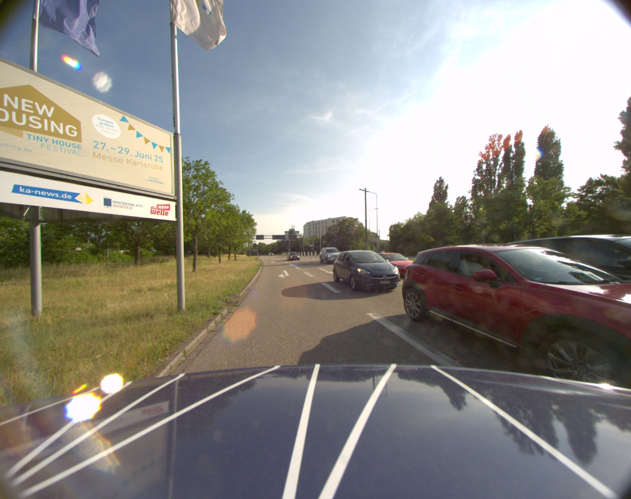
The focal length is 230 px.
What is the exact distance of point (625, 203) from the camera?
35.9 meters

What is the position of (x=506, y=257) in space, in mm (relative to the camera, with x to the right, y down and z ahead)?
(2718, 118, 3161)

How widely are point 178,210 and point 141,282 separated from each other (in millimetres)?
10354

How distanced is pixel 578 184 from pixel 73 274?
2706 inches

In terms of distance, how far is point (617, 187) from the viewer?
30319mm

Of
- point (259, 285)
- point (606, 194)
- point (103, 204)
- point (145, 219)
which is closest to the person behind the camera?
point (103, 204)

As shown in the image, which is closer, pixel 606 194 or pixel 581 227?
pixel 606 194

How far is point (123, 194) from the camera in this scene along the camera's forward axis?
4.56m

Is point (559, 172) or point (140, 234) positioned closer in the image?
point (140, 234)

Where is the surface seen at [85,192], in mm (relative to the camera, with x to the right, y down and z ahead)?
(-4096, -1008, 4098)

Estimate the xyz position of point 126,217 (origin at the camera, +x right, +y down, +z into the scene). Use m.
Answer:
(-3.80, -0.64, 4.62)

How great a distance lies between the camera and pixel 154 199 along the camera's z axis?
16.6 feet

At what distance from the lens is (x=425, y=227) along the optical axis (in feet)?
161

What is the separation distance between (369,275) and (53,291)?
14.7 meters

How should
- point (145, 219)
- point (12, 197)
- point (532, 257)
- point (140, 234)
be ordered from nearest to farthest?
point (532, 257), point (12, 197), point (145, 219), point (140, 234)

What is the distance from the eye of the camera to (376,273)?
7.67 meters

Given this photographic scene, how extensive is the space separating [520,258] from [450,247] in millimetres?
43513

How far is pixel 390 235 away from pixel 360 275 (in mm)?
68025

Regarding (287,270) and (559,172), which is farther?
(559,172)

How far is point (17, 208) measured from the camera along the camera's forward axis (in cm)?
342

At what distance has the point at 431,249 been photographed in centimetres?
4450

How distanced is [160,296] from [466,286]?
10.6 metres

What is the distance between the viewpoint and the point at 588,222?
3701cm
